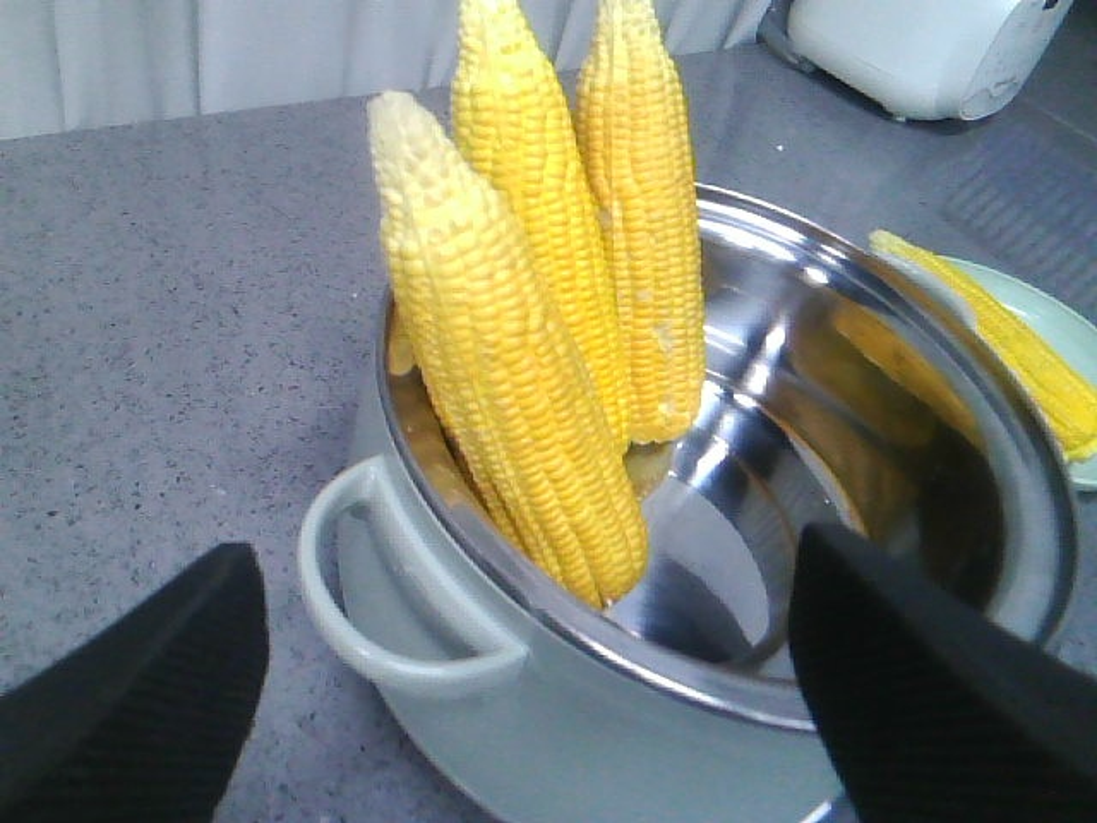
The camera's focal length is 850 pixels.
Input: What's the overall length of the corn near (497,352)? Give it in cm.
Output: 18 cm
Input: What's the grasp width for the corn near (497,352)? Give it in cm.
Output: 5 cm
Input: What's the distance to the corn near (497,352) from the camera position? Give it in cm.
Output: 24 cm
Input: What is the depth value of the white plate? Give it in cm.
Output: 59 cm
